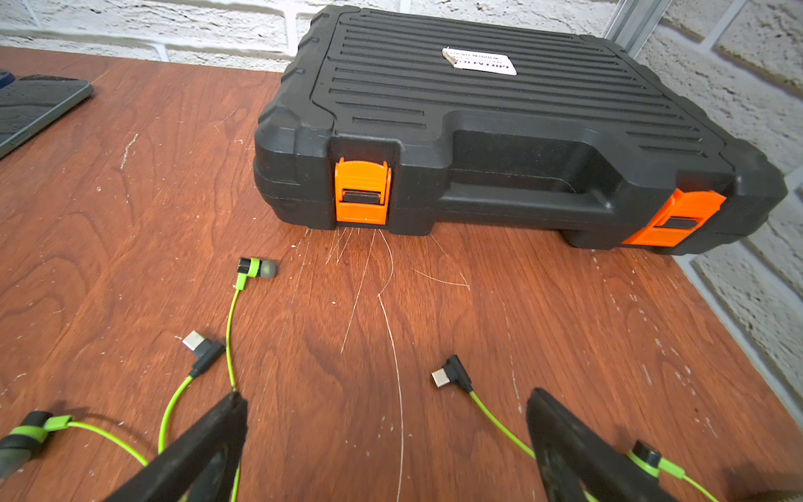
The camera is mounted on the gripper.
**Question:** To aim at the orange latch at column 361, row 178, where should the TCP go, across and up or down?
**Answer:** left 1.8 cm, up 4.5 cm

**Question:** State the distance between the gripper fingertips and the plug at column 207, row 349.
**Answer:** 11.4 cm

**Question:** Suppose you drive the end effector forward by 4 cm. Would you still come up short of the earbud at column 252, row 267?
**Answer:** yes

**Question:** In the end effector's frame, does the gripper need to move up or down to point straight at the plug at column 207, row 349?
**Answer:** down

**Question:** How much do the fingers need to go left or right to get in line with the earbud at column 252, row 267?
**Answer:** left 8.8 cm

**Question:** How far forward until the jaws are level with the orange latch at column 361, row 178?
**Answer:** 11.0 cm

